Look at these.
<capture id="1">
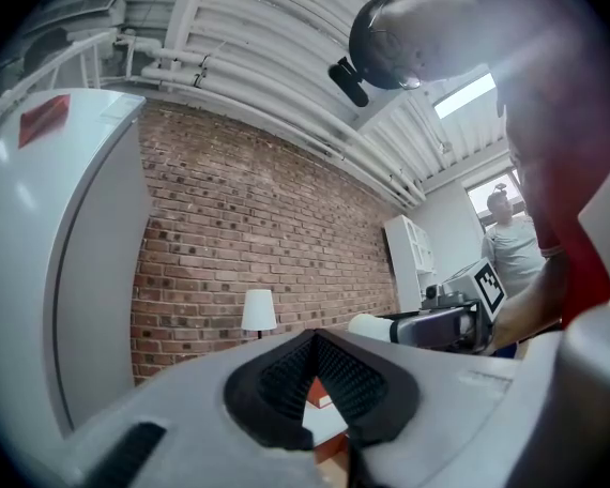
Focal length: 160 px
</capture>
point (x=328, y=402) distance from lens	0.34 metres
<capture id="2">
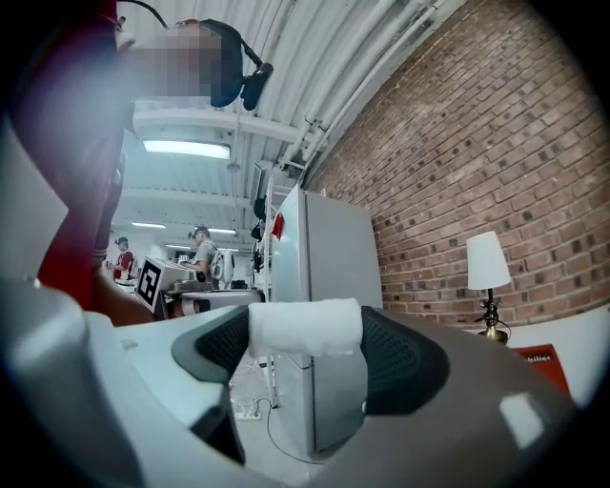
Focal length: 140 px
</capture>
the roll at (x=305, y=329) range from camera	0.07 metres
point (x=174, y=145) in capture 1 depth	0.82 metres
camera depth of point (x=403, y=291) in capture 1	1.54 metres
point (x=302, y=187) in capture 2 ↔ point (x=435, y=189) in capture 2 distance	1.99 metres
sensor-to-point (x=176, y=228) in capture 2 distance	4.00 metres
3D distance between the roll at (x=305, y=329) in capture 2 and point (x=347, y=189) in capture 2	1.37 metres
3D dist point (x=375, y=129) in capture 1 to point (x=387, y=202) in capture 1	1.08 metres
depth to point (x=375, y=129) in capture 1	1.70 metres
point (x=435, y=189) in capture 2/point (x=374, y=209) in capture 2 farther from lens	point (x=374, y=209) in capture 2
